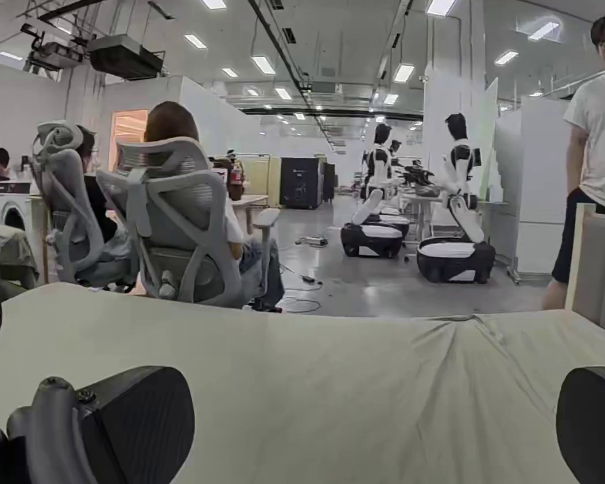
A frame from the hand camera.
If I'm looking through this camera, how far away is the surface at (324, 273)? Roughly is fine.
3.0 meters
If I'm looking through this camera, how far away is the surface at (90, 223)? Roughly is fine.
1.4 meters
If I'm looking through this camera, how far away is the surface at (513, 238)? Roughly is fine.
2.6 meters
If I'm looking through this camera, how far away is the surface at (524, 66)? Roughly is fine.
4.8 meters
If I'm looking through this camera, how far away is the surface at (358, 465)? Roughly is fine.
0.4 meters
